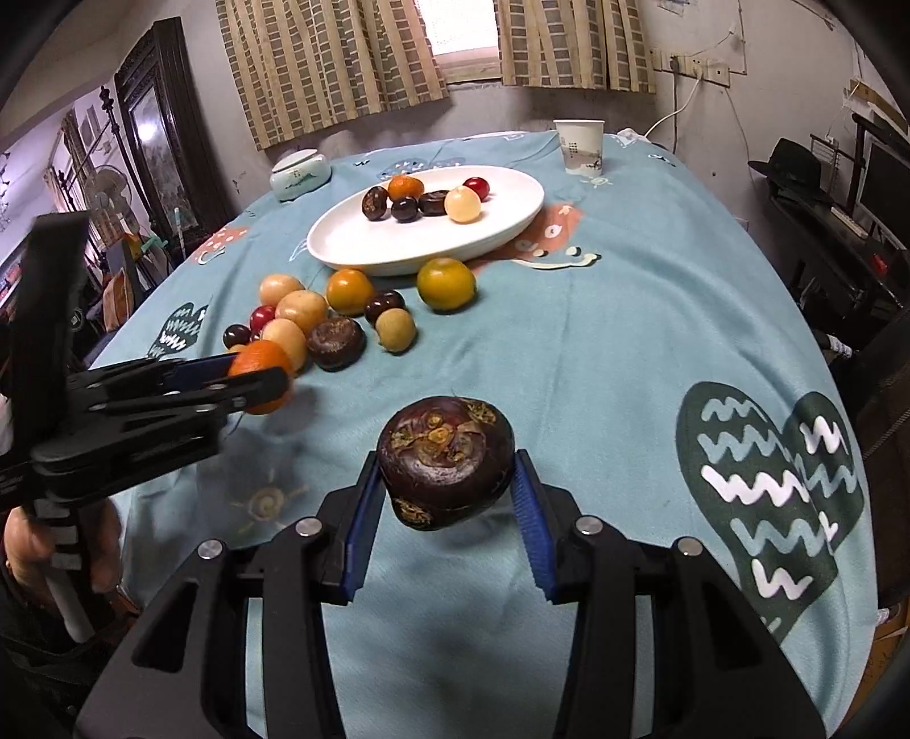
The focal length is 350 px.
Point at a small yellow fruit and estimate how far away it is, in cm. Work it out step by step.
Location: (396, 329)
Opposite edges: (389, 309), (403, 351)
Apparent span = √((403 - 389)² + (351 - 309)²) = 44 px
True span ≈ 3.0 cm
Distance = focal length × true span / apparent span = 350 × 3.0 / 44 = 23.9 cm
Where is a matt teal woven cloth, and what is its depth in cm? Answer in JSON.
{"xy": [658, 376], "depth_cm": 17.7}
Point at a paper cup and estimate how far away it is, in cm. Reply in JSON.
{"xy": [579, 137], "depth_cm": 36.9}
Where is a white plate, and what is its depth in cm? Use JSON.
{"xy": [387, 247], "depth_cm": 33.9}
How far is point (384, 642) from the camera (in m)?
0.11
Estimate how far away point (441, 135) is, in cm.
106.6
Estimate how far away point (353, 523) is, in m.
0.08
